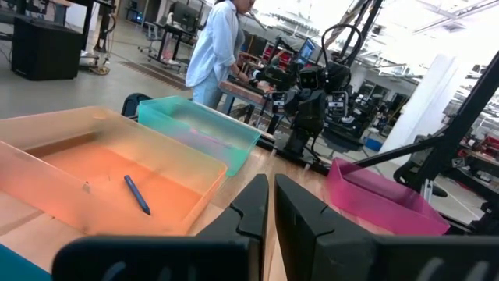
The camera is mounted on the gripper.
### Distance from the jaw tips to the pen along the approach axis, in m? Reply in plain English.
About 0.233 meters.

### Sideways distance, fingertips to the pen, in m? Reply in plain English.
Close to 0.190 meters to the left.

